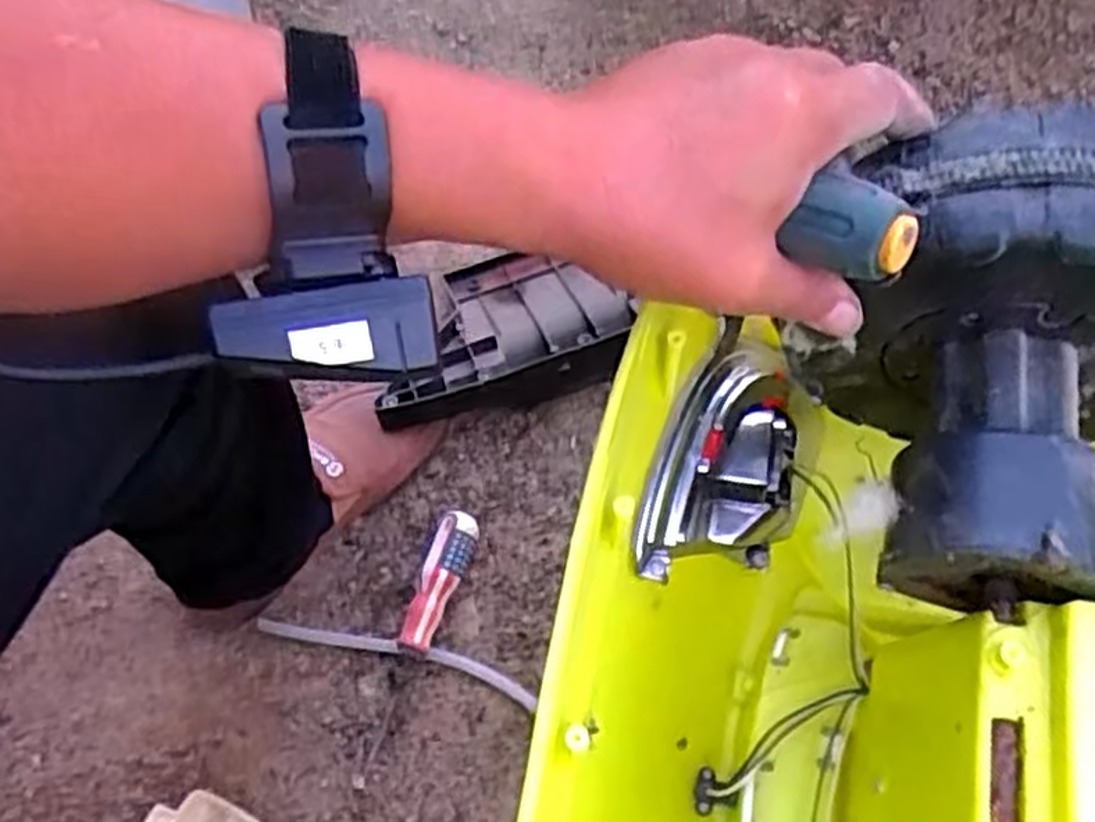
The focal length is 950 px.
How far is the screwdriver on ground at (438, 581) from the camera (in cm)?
74.3
